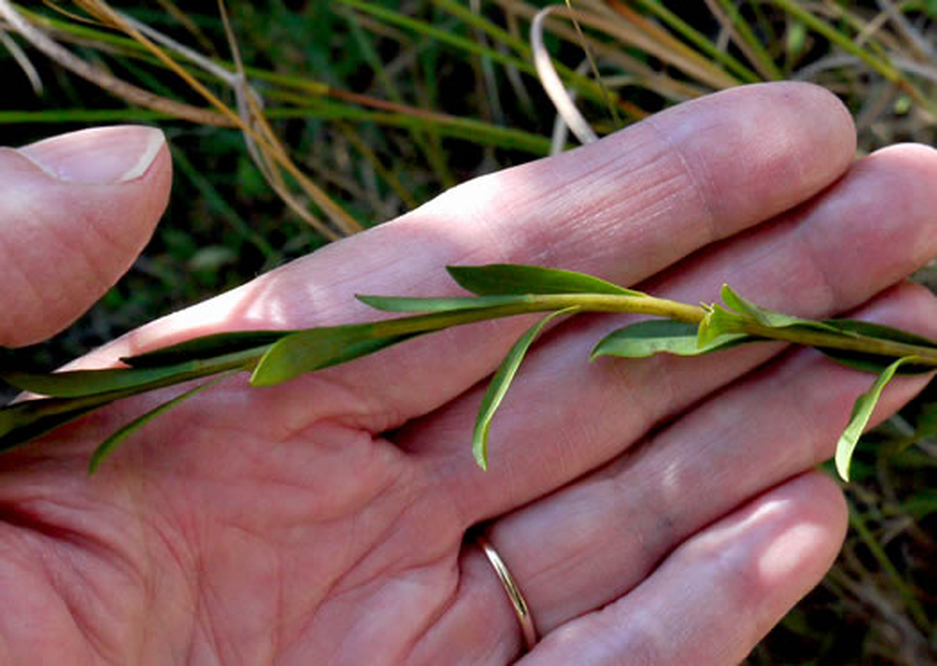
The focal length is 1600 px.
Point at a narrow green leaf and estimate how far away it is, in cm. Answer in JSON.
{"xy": [530, 281], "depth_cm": 24.4}
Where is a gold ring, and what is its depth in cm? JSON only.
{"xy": [511, 591], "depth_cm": 28.1}
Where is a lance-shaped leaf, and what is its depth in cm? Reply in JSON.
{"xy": [361, 341], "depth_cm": 24.2}
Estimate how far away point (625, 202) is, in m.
0.273
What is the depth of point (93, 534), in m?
0.245
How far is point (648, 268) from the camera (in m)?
0.277
